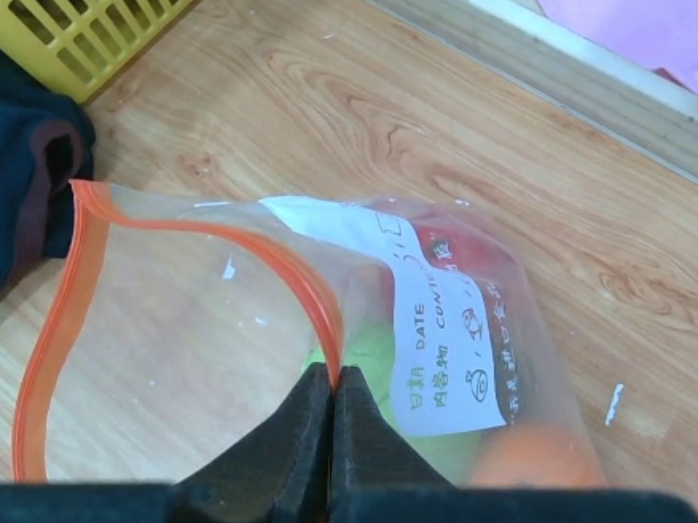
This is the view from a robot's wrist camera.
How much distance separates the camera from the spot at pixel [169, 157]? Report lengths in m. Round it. 0.45 m.
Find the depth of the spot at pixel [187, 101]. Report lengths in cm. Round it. 46 cm.
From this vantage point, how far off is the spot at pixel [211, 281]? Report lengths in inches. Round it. 16 in.
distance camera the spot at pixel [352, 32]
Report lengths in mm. 465 mm.
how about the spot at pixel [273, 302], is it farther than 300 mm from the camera Yes.
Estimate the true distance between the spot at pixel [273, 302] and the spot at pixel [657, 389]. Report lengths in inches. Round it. 9 in.
